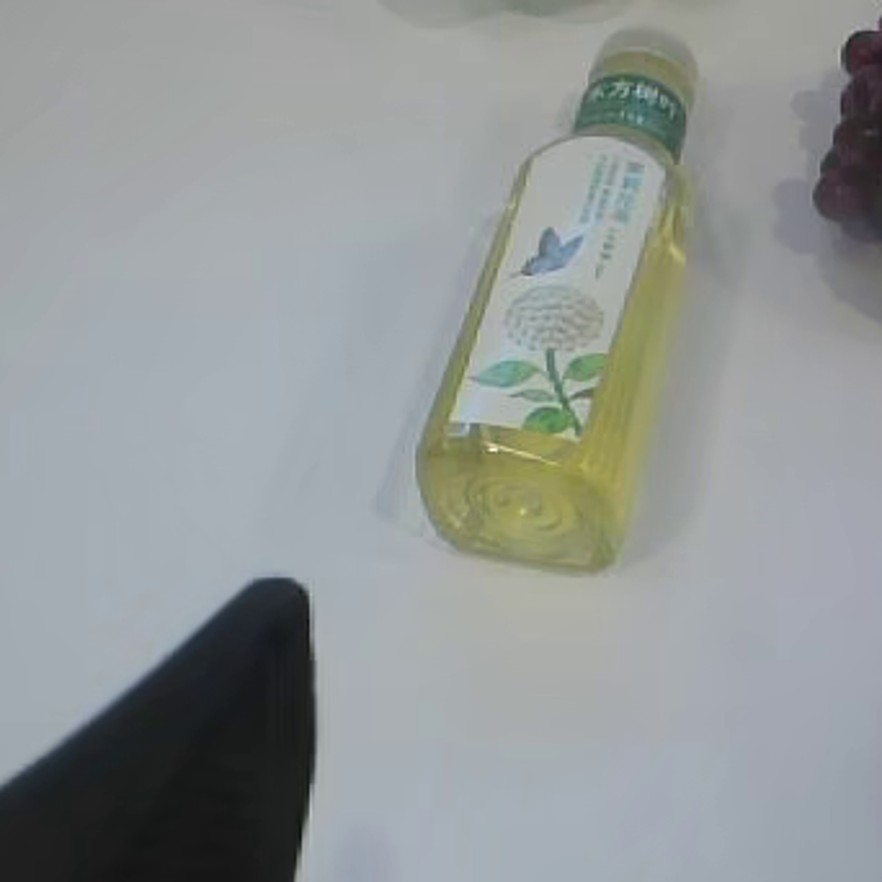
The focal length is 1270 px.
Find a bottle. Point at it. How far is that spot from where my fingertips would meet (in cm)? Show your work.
Where the fingertips would meet: at (607, 664), depth ≈ 12.0 cm
Bottle: at (545, 408), depth ≈ 35.1 cm
Forward = object depth - fingertip depth = 35.1 - 12.0 = 23.1 cm
Right of the fingertips ≈ -1.3 cm
Down from the fingertips ≈ -1.0 cm
Total distance = √(forward² + right² + down²) = √(23.1² + (-1.3)² + (-1.0)²) = 23.2 cm
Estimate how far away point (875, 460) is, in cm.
40.8
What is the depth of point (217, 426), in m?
0.417
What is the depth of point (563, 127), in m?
0.506
